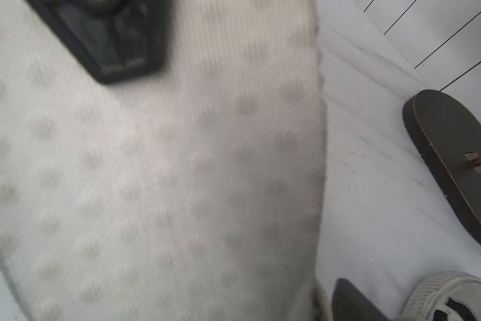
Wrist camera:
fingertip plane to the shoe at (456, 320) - 8.3 centimeters
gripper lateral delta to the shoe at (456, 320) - Right: 20.5 centimeters
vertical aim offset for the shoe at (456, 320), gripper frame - Down: 14.2 centimeters
